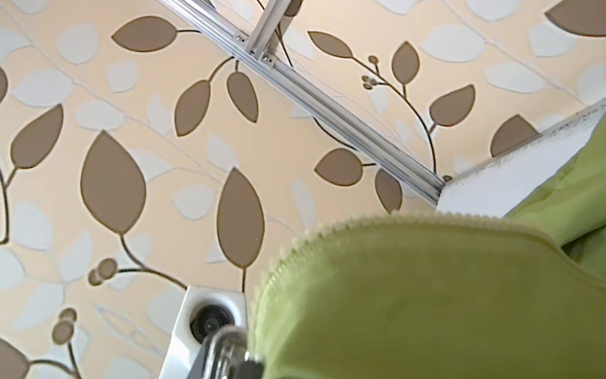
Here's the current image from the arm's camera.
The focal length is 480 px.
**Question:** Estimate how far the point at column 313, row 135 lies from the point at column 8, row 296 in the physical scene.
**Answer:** around 53.6 cm

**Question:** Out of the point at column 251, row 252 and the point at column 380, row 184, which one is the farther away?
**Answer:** the point at column 380, row 184

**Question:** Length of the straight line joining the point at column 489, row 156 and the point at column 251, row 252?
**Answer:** around 41.6 cm

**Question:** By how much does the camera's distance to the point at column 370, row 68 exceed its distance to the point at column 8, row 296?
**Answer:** around 15.2 cm

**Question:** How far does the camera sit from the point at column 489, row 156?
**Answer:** around 81.7 cm

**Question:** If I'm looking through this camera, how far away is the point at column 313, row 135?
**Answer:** around 89.0 cm

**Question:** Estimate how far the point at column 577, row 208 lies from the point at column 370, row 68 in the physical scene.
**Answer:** around 43.5 cm

